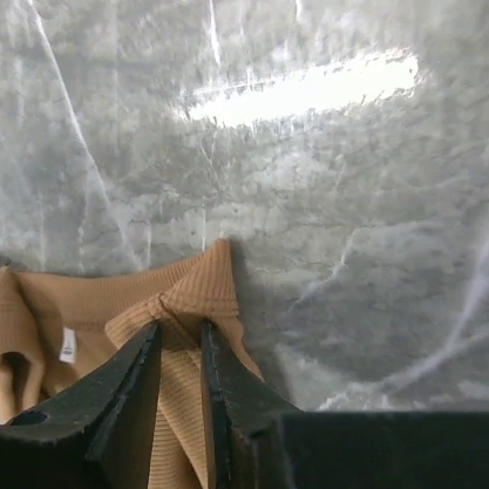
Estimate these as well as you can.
After a 6 cm push forward along its pointing axis, is the end effector still shy of the tan fabric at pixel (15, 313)? (Y/N) N.
After a 1 cm push forward along its pointing axis, is the end effector still shy of the small white label? (Y/N) Y.
Side offset from my fingertips to the tan fabric? Round it. Left by 8 cm.
